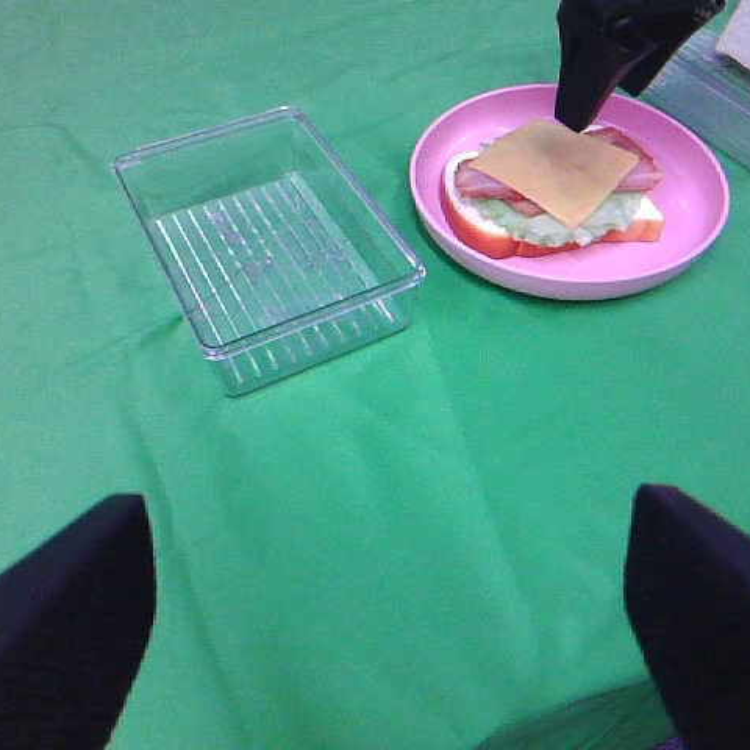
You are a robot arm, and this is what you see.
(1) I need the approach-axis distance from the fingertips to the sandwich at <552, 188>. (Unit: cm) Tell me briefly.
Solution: I'd say 39.8 cm.
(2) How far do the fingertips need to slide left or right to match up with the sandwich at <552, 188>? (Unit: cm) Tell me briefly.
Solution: Close to 11.2 cm to the right.
